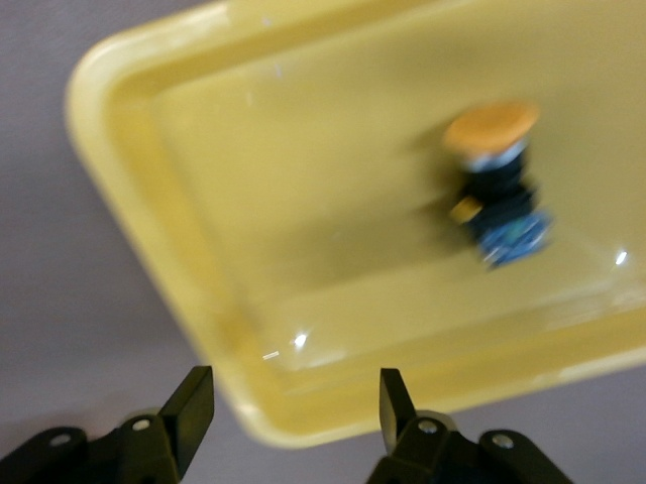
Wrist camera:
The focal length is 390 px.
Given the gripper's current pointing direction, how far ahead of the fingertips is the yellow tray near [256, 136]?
4.3 cm
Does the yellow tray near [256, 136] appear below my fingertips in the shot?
no
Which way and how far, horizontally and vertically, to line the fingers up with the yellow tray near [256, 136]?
left: 2.3 cm and up: 10.9 cm
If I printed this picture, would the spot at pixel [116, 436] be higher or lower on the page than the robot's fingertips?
lower
